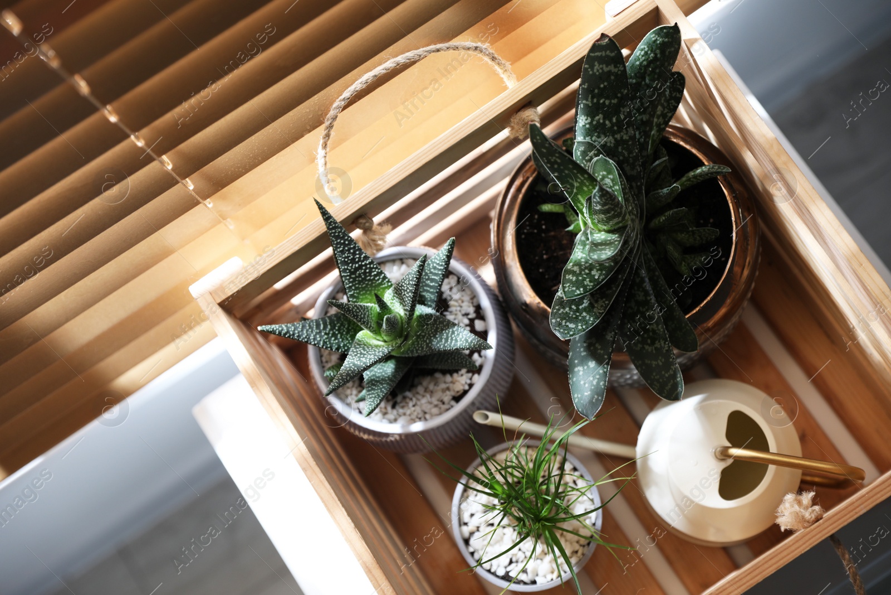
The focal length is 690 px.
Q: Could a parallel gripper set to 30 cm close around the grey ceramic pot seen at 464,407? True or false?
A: true
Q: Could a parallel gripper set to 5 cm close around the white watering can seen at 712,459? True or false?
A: false
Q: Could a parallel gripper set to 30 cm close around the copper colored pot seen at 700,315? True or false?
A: true
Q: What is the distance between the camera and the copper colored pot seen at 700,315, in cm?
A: 39.3 cm
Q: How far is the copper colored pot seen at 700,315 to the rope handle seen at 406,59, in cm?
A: 23.9 cm
